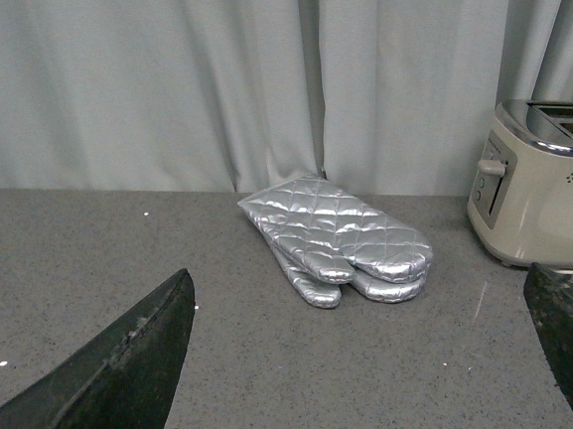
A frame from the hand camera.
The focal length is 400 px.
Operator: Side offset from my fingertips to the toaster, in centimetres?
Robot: Right by 26.3 cm.
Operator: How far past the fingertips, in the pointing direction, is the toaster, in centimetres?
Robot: 31.9 cm.
